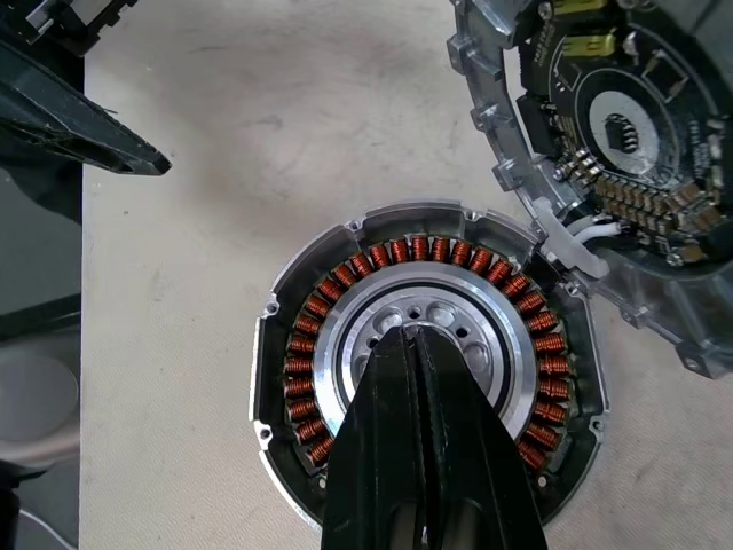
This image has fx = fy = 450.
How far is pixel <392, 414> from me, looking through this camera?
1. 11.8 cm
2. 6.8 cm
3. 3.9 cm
2
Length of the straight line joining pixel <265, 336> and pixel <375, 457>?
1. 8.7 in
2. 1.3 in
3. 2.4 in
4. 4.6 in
3
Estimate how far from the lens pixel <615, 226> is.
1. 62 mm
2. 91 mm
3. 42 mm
2
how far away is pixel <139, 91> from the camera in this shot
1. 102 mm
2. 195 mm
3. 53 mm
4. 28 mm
2
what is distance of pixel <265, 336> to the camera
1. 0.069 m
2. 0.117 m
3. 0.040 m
2
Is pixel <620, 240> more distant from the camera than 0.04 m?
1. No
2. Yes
2
